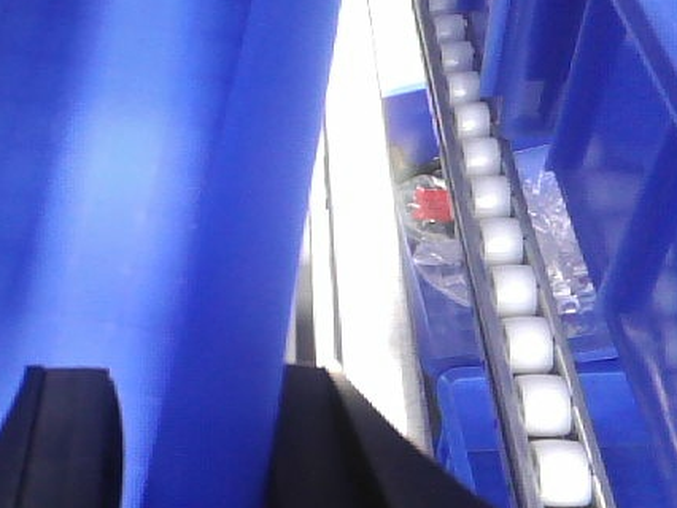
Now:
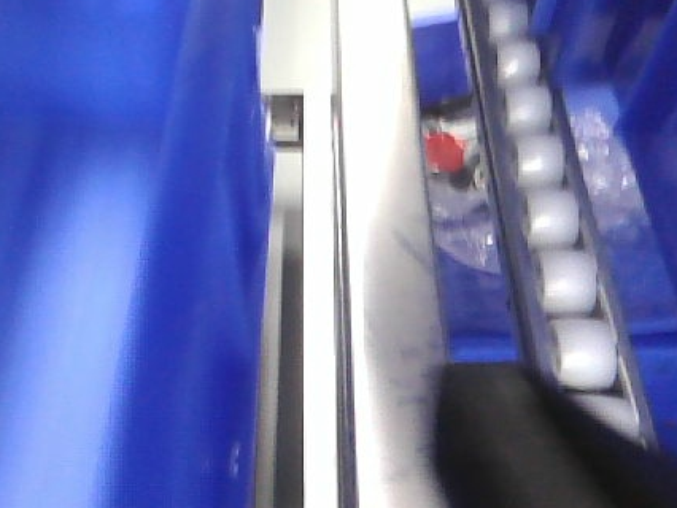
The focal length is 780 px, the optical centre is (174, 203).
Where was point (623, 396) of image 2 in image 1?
[559, 373]
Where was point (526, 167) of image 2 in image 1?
[480, 201]
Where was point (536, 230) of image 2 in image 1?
[489, 251]
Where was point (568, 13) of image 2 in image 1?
[506, 79]
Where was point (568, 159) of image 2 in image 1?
[514, 195]
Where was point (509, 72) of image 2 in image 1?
[465, 127]
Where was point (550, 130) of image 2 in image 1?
[500, 172]
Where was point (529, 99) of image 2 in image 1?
[482, 148]
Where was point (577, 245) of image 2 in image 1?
[522, 261]
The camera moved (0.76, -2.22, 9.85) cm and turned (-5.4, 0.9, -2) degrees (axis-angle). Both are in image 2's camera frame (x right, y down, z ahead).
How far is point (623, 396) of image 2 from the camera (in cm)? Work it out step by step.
Match in image 1: (559, 373)
Lens distortion: small
With the camera's turn undone = (559, 373) rotated by (5.4, -0.9, 2) degrees = (533, 309)
Shift in x = 533 - 623 = -90 px
Pixels from centre = 533 - 174 = 359 px
Depth = (focal length · move right - pixels from centre · move ahead) / shift = (780 · 0.76 - 359 · 9.85) / (-90) = (592.8 - 3536.15) / (-90) = -2943.35 / (-90) = 32.7 cm
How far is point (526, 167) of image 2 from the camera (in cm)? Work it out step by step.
Match in image 1: (480, 201)
Lens distortion: small
With the camera's turn undone = (480, 201) rotated by (5.4, -0.9, 2) degrees = (468, 138)
Shift in x = 468 - 526 = -58 px
Pixels from centre = 468 - 174 = 294 px
Depth = (focal length · move right - pixels from centre · move ahead) / shift = (780 · 0.76 - 294 · 9.85) / (-58) = (592.8 - 2895.9) / (-58) = -2303.1 / (-58) = 39.7 cm
